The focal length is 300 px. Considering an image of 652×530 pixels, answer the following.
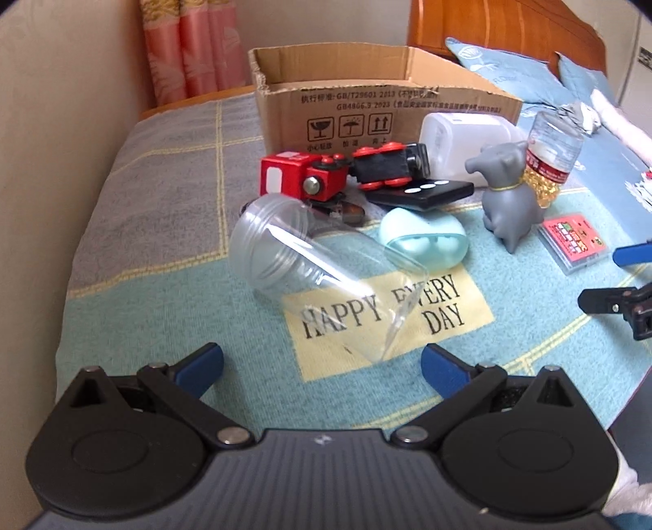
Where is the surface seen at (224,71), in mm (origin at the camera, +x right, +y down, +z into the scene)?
(-211, -439, 526)

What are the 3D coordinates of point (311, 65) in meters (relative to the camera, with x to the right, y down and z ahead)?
(-0.016, -0.297, 0.358)

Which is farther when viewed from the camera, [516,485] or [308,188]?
[308,188]

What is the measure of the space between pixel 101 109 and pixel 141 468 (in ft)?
1.406

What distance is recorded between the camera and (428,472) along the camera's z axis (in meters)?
0.047

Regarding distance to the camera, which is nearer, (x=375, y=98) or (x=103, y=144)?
(x=375, y=98)

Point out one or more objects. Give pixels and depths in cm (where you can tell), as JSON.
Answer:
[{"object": "black remote", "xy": [424, 192], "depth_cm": 17.7}, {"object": "mint green case", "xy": [424, 243], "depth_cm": 17.2}, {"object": "clear plastic jar", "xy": [310, 269]}, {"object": "open cardboard box", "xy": [367, 106], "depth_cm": 19.7}]

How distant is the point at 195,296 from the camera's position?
0.169 m

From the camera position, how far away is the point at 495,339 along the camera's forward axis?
155 millimetres

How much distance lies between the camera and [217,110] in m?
0.330

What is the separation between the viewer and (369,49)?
13.88 inches

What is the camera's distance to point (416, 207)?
0.174 m

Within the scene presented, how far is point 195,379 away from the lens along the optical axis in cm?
10.6

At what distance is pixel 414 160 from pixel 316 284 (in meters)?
0.115

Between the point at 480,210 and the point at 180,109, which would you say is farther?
the point at 180,109

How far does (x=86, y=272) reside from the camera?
17.4cm

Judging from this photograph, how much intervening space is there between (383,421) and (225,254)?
5.38 inches

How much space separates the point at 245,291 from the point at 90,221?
0.565 ft
